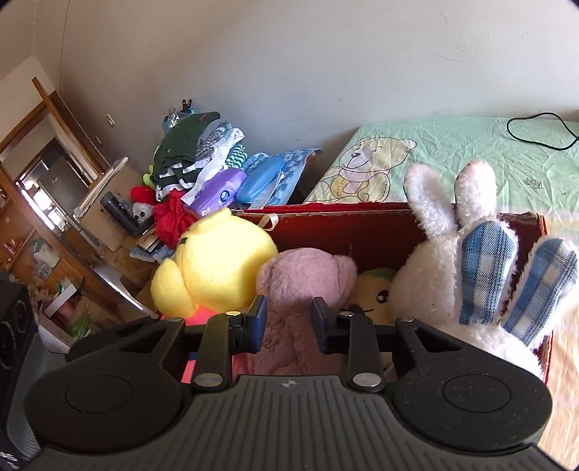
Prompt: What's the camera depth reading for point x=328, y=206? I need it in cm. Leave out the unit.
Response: 22.1

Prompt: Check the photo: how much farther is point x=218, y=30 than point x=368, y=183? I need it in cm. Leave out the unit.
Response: 13.6

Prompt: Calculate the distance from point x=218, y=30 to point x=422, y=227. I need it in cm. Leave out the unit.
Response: 75.3

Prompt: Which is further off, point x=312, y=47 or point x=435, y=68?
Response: point x=312, y=47

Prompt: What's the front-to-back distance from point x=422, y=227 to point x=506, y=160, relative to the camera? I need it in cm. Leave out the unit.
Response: 15.5

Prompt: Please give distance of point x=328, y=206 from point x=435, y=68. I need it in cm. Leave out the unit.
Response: 44.4

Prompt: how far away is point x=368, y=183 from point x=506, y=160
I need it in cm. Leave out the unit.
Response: 24.8

